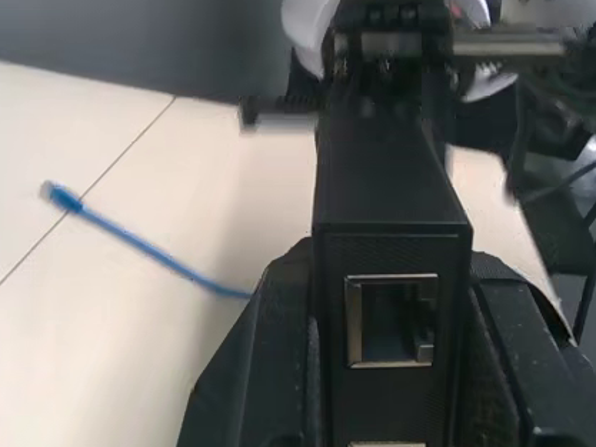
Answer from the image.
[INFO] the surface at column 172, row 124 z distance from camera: 571 millimeters
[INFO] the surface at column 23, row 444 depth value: 263 millimeters
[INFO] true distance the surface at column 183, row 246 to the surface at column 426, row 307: 343 millimeters
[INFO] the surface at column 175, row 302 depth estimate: 355 millimeters
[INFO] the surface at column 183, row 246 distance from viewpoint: 403 millimeters
